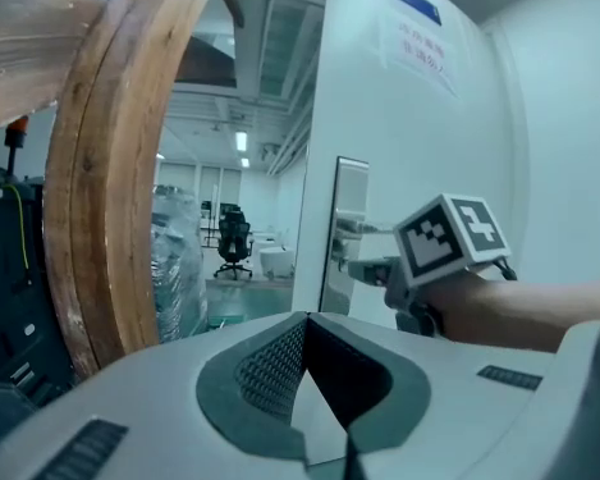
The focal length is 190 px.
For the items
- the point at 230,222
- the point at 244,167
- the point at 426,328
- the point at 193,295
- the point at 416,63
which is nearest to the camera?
the point at 426,328

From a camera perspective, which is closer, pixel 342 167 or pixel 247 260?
pixel 342 167

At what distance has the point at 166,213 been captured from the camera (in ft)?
2.242

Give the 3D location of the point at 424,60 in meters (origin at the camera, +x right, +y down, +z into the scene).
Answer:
(0.325, -0.460, 0.323)

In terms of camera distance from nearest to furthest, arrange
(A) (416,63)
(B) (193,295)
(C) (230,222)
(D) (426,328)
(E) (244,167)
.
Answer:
(D) (426,328)
(A) (416,63)
(B) (193,295)
(C) (230,222)
(E) (244,167)

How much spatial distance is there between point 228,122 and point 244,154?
69.6 cm

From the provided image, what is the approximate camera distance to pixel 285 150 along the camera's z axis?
10.329 feet

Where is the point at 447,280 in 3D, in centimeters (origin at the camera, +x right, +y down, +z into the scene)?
(13.7, 4.1, 15.4)

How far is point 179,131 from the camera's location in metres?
2.855

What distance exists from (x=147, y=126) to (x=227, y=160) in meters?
3.447

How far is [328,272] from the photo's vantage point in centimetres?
35.6

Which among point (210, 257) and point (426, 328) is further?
point (210, 257)

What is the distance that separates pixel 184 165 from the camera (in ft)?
10.731

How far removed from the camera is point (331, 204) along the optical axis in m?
0.336

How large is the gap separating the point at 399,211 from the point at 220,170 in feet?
12.168

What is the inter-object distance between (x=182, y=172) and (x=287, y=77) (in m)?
2.709

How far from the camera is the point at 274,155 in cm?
335.6

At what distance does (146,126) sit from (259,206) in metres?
3.367

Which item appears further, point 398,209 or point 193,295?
point 193,295

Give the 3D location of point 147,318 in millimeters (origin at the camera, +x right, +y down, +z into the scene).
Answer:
(-321, 172, 342)

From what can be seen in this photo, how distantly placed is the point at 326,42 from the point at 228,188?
140.71 inches

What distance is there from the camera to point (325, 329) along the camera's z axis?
86mm

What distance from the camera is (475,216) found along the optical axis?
138 millimetres
